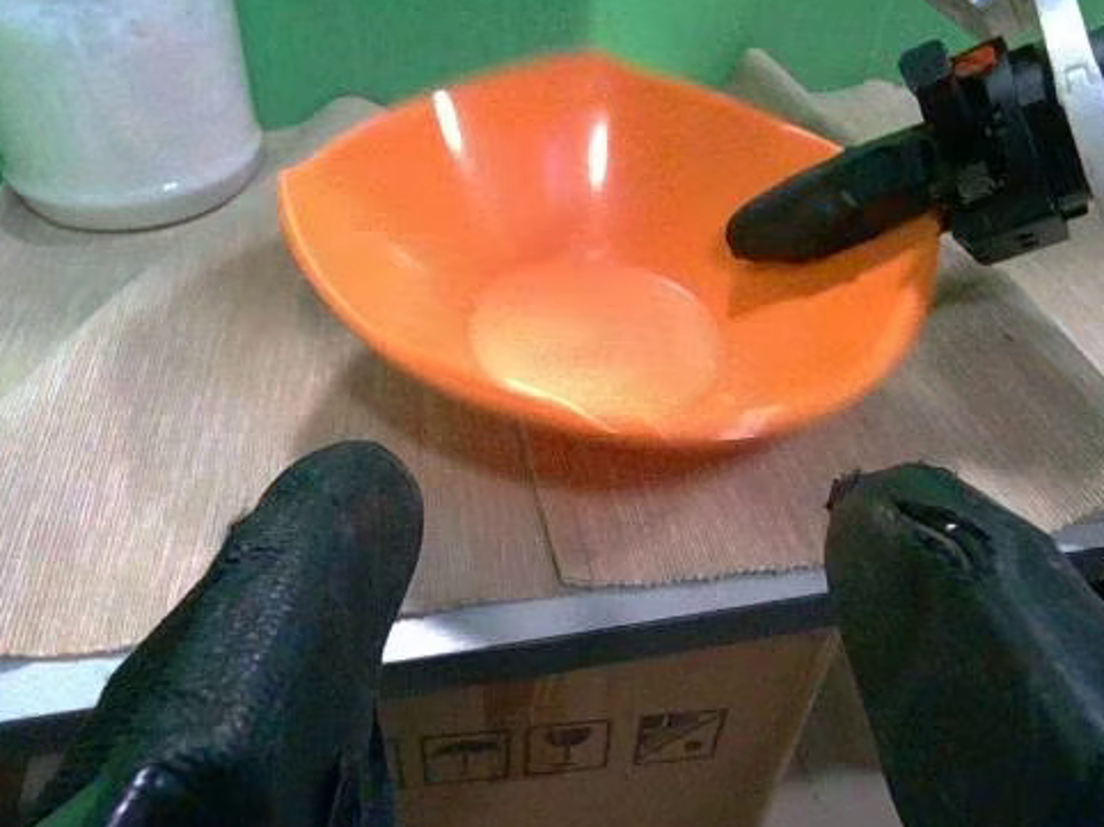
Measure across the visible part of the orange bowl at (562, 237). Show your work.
True size ≈ 19.1 cm
Edges: (310, 159), (907, 345)
Size in the image = √((907 - 310)² + (345 - 159)²) = 625 px
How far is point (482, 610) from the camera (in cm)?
24.8
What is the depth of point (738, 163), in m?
0.34
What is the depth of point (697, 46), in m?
0.49
